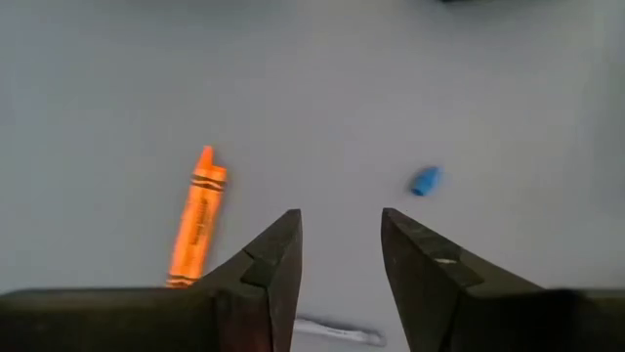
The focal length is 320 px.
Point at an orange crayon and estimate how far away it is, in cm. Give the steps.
Pixel: (198, 219)
Edge pixels: (182, 215), (214, 223)
Apparent size = sqrt((214 - 182)**2 + (223 - 215)**2) = 33 px
Physical size ~ 1.9 cm
Distance from the camera = focal length * physical size / apparent size = 320 * 1.9 / 33 = 18.4 cm
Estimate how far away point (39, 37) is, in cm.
18.0
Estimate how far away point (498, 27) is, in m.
0.237
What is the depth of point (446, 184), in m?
0.230
